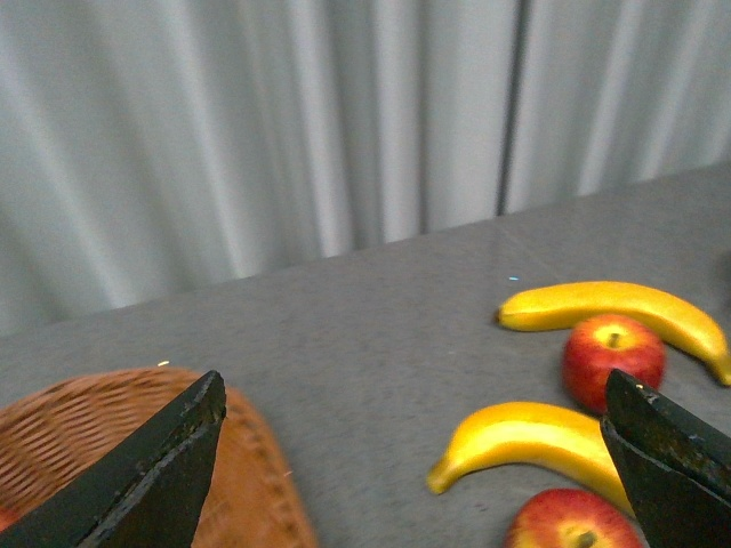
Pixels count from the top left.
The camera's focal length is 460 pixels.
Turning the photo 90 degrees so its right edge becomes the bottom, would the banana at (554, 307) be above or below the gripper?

below

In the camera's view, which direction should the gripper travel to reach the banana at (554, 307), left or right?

right

